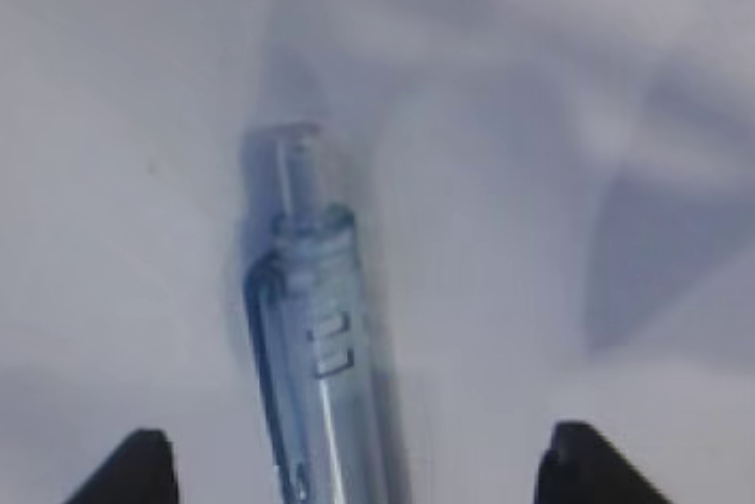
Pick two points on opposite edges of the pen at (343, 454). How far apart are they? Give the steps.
True span ≈ 1.4 cm
Edge pixels: (277, 464), (383, 449)
Span in pixels = √((383 − 277)² + (464 − 449)²) = 107 px
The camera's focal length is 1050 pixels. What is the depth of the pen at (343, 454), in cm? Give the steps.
Distance = focal length × true span ÷ span in pixels = 1050 × 1.4 ÷ 107 = 13.7 cm
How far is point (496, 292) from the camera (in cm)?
13.5
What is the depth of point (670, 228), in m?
0.129
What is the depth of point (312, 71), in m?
0.128
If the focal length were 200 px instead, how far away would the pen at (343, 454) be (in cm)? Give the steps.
Distance = focal length × true span ÷ span in pixels = 200 × 1.4 ÷ 107 = 2.6 cm
